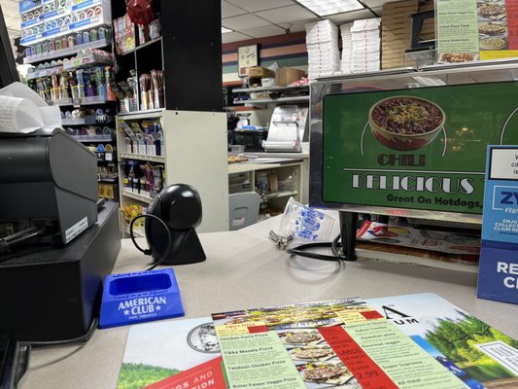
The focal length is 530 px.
Input: Which lies at a shorter distance from the camera: the black display stand @ (348, 233) or the storage cabinet @ (174, 162)?
Output: Going with the black display stand.
Input: How far away from the viewer does the blue plastic card holder @ (140, 298) sit? Use metres.
Output: About 1.14 metres.
Input: What distance separates the spot at (200, 25) from the camera? Use metres.
Output: It's about 2.57 metres away.
Input: Check: the spot at (8, 69) nearer than 1.7 metres to camera?
Output: Yep
Input: Find the distance between the spot at (415, 81) and the camera. Use metres.
Output: I'd estimate 1.28 metres.
Input: Compute the depth of the spot at (424, 127) in camera coordinates. Use metres.
Output: The camera is 1.29 metres from the spot at (424, 127).
Input: Say how far the storage cabinet @ (174, 162) is from the blue plastic card holder @ (140, 298). Use metres.
Output: About 1.48 metres.
